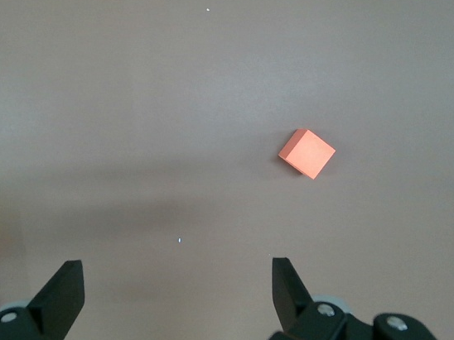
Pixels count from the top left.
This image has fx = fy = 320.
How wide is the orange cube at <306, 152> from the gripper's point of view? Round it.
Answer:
3 inches
